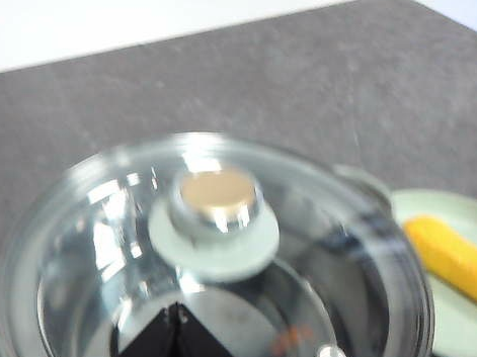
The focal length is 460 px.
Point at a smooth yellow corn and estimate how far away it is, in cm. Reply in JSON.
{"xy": [449, 256], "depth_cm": 40.5}
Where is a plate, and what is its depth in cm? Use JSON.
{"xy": [463, 323], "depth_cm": 39.1}
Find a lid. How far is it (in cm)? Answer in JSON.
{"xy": [292, 266], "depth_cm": 35.9}
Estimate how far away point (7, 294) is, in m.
0.249
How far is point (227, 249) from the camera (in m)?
0.229
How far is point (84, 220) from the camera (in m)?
0.319
